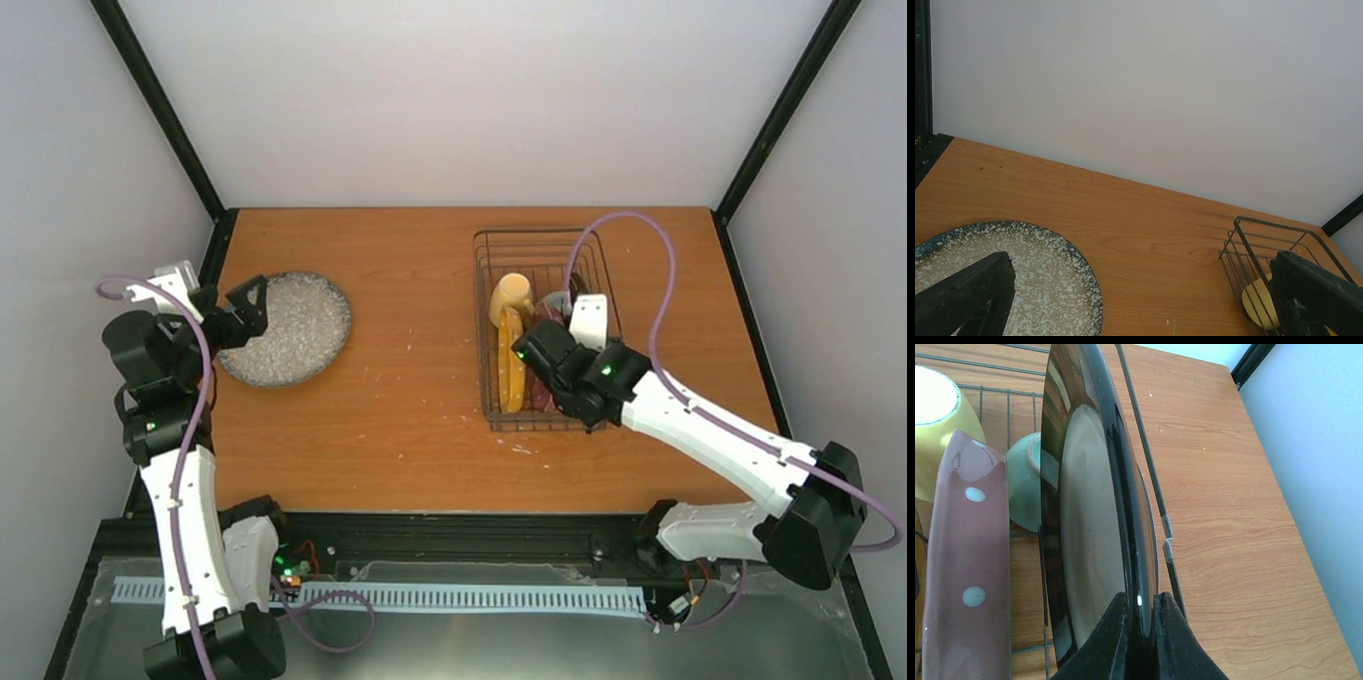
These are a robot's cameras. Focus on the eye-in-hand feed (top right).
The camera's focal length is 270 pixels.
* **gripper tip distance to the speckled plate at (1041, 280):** 0.359 m.
